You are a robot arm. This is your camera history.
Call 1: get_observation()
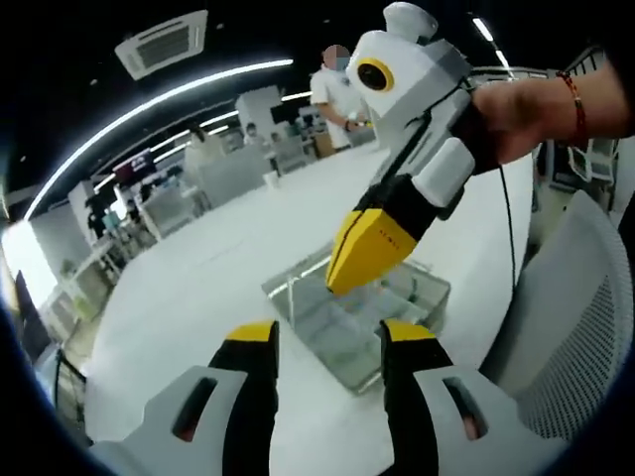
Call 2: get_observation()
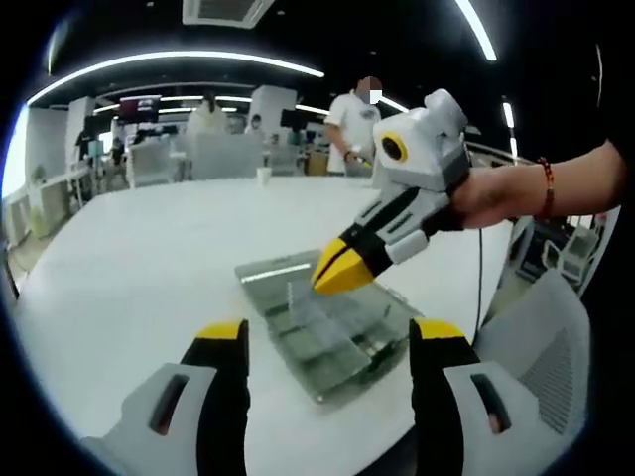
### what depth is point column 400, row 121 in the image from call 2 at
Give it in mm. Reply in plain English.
Point column 400, row 121 in the image from call 2 is at a depth of 141 mm.

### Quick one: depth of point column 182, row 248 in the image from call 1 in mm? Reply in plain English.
The distance from the camera to point column 182, row 248 in the image from call 1 is 672 mm.

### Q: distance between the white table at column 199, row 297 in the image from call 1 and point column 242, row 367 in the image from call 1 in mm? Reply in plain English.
A string stretched from the white table at column 199, row 297 in the image from call 1 to point column 242, row 367 in the image from call 1 would measure 416 mm.

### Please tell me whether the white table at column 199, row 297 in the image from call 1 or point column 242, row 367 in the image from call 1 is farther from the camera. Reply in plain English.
Of the white table at column 199, row 297 in the image from call 1 and point column 242, row 367 in the image from call 1, the one farther from the camera is the white table at column 199, row 297 in the image from call 1.

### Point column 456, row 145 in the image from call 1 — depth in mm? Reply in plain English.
The camera is separated from point column 456, row 145 in the image from call 1 by 79 mm.

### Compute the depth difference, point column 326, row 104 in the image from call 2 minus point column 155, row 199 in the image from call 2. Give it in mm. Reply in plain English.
Subtracting the depth of point column 155, row 199 in the image from call 2 from that of point column 326, row 104 in the image from call 2 gives 4315 mm.

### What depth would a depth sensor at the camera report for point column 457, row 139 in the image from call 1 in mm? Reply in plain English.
Measured from the camera, point column 457, row 139 in the image from call 1 is 79 mm away.

